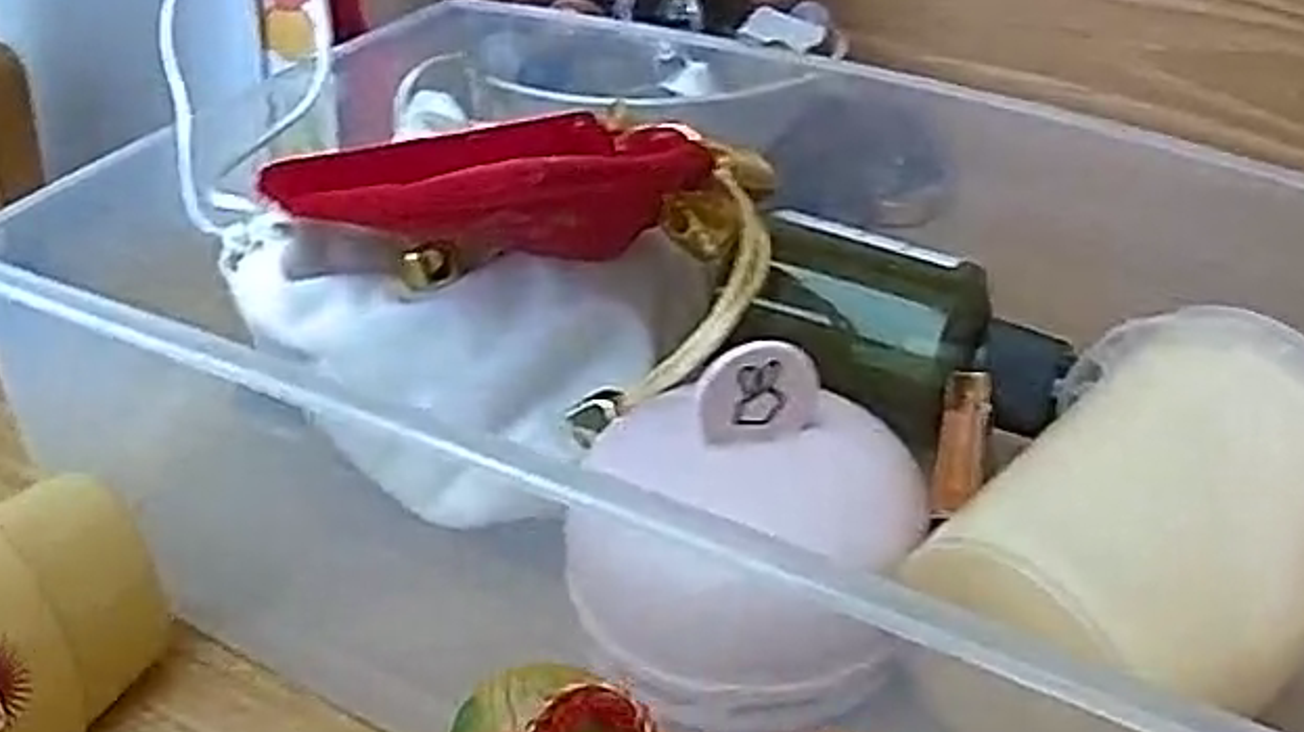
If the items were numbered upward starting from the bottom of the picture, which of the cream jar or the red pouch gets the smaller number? the cream jar
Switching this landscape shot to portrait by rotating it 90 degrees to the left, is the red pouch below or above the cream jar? below
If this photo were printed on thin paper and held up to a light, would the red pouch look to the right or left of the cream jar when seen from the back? right
